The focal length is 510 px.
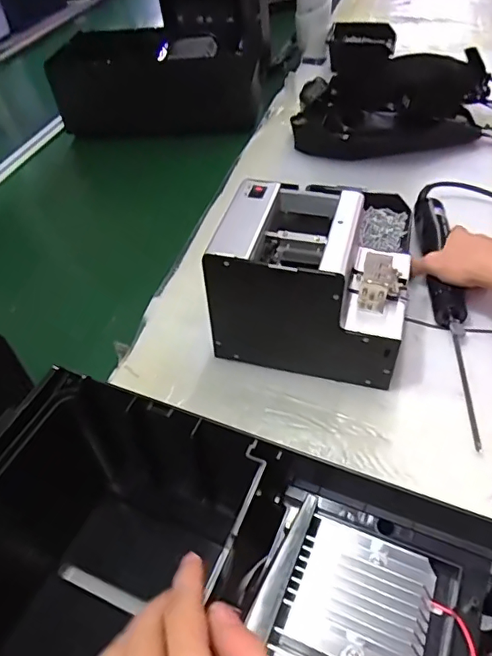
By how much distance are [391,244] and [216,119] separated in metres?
0.45

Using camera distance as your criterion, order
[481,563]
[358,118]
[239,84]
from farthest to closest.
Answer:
[239,84], [358,118], [481,563]

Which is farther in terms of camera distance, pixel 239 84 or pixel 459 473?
pixel 239 84

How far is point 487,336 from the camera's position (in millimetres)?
540

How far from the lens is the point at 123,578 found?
0.40 metres

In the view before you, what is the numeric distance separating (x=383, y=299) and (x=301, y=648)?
307mm

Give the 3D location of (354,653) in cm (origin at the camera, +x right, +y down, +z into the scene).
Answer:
(5.6, 16.8, 26.4)

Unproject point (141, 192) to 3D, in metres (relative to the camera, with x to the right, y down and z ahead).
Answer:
(-0.236, -0.306, 1.156)

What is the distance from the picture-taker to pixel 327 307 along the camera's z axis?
0.45 metres

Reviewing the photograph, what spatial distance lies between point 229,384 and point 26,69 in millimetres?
1409

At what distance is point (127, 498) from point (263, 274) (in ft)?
0.72

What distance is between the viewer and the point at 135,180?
1.11 metres

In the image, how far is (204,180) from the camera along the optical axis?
1066 mm

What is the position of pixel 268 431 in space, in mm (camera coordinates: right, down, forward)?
(21, 97, 478)

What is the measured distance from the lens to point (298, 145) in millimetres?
837

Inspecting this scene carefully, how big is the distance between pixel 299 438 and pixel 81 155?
844mm

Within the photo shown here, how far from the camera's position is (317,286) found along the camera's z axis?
0.43 meters

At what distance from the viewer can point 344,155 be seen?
0.80m

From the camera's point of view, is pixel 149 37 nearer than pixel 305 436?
No

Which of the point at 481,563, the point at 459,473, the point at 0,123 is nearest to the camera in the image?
the point at 481,563

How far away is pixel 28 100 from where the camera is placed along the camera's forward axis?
152.2cm

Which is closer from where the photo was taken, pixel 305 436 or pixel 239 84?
pixel 305 436

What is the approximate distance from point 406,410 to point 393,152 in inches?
18.12
